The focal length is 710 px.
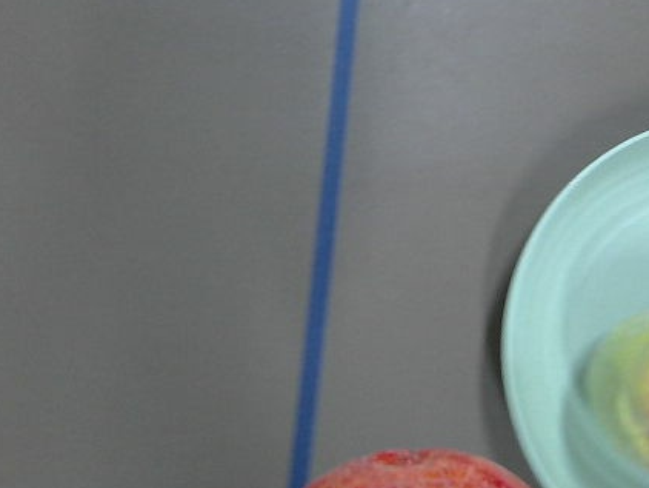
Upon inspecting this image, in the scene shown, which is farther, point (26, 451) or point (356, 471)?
point (26, 451)

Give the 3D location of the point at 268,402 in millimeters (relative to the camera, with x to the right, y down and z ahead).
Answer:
(-29, 82, 370)

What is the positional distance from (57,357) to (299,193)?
15.0cm

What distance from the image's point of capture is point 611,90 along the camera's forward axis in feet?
1.260

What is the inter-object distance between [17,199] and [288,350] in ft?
0.530

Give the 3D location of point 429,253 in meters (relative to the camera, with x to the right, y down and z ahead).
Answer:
(0.056, 0.005, 0.377)

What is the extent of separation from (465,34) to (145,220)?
0.658 feet

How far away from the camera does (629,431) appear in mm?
329

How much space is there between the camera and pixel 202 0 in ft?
1.270

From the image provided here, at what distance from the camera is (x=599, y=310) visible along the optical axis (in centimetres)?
36.9

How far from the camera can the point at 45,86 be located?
383 mm

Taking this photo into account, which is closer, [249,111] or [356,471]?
[356,471]

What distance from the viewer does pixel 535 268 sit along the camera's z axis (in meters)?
0.355

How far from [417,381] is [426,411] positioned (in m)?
0.016

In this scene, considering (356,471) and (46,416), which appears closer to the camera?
(356,471)

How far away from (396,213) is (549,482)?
15.3 centimetres

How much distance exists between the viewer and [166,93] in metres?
0.383

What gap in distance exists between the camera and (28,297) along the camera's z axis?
0.374 meters

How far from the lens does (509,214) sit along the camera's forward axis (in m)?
0.378

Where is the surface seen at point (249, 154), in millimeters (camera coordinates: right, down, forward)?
(-40, -48, 380)

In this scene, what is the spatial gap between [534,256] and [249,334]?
0.151 m
